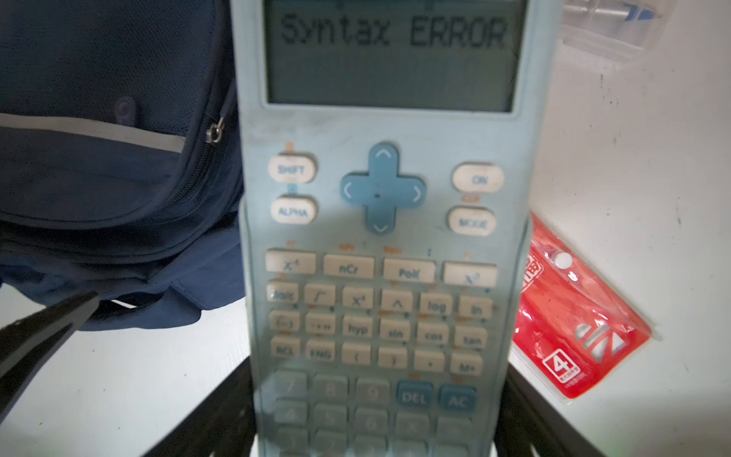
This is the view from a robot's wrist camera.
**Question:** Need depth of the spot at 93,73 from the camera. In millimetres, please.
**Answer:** 163

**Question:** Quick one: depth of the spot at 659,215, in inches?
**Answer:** 7.5

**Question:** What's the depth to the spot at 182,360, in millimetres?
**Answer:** 271

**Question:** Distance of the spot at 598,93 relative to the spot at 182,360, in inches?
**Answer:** 17.5

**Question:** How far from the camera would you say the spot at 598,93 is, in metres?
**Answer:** 0.193

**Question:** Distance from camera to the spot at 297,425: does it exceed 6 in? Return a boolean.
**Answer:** False

